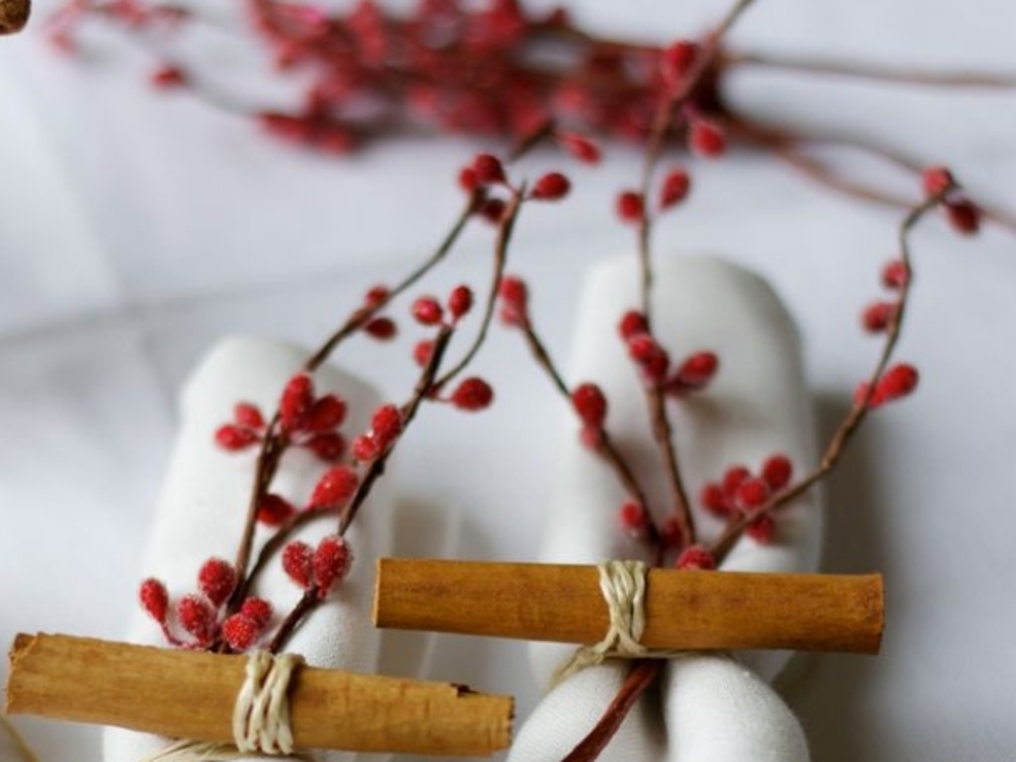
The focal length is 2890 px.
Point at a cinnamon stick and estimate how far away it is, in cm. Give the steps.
Position in the image: (219, 687)
Edges: (10, 672), (508, 729)
Span in pixels = sqrt((508 - 10)^2 + (729 - 672)^2) = 501 px
Actual span ≈ 8.1 cm
Distance from the camera = focal length * actual span / span in pixels = 2890 * 8.1 / 501 = 46.7 cm
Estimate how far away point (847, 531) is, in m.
0.566
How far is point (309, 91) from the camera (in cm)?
66.0
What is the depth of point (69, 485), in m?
0.576
